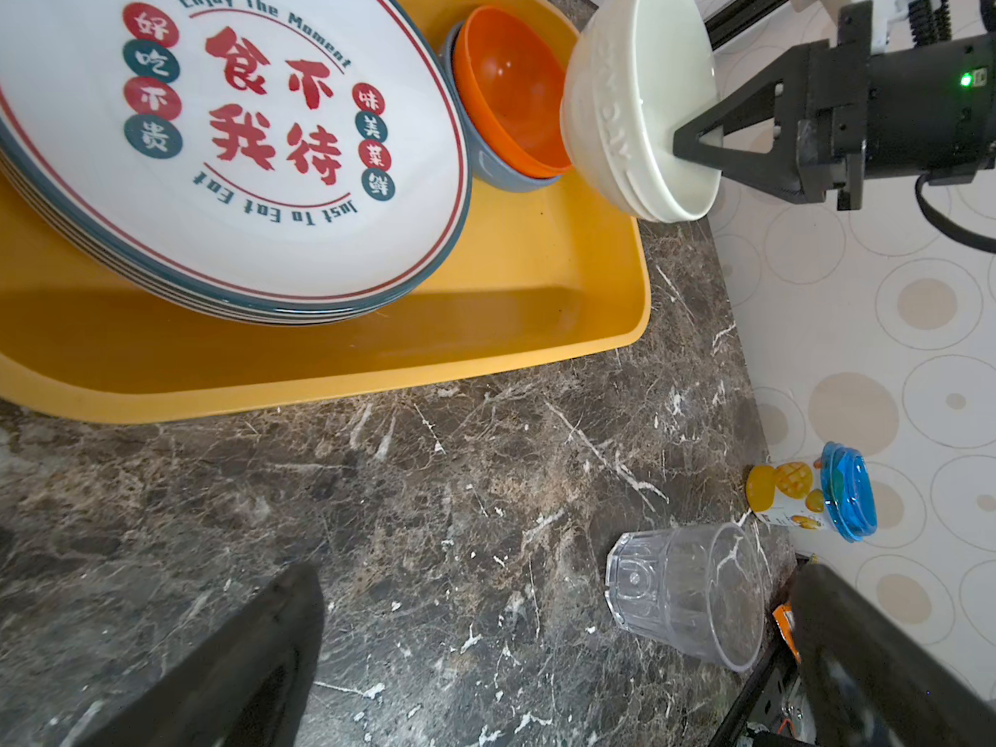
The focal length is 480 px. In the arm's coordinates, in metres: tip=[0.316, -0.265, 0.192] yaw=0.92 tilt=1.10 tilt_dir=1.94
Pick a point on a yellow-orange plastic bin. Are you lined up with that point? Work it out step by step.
Yellow-orange plastic bin: at (18, 311)
Spot straight below the gripper: (253, 566)
Gap right in the picture ≈ -0.097 m
Gap up in the picture ≈ 0.082 m
Picture right, in the arm's axes = (cos(yaw), sin(yaw)) = (cos(0.92), sin(0.92)) = (0.606, 0.796)
Picture up, in the arm's axes = (-sin(yaw), cos(yaw)) = (-0.796, 0.606)
Move = gap right · picture right + gap up · picture up = -0.097 · (0.606, 0.796) + 0.082 · (-0.796, 0.606) = (-0.124, -0.028) m
Target = tip + move = (0.316, -0.265) + (-0.124, -0.028) = (0.192, -0.293) m
Distance to move = √((-0.124)² + (-0.028)²) = 0.127 m
Lined up (within 0.02 m)? 0.127 ≥ 0.02, so no
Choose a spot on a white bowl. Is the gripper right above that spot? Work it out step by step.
White bowl: at (632, 38)
Spot straight below the gripper: (253, 566)
Gap right in the picture ≈ 0.056 m
Gap up in the picture ≈ 0.201 m
Picture right, in the arm's axes = (cos(yaw), sin(yaw)) = (cos(0.92), sin(0.92)) = (0.606, 0.796)
Picture up, in the arm's axes = (-sin(yaw), cos(yaw)) = (-0.796, 0.606)
Move = gap right · picture right + gap up · picture up = 0.056 · (0.606, 0.796) + 0.201 · (-0.796, 0.606) = (-0.126, 0.166) m
Target = tip + move = (0.316, -0.265) + (-0.126, 0.166) = (0.190, -0.099) m
Distance to move = √((-0.126)² + 0.166²) = 0.208 m
Lined up (within 0.02 m)? 0.208 ≥ 0.02, so no
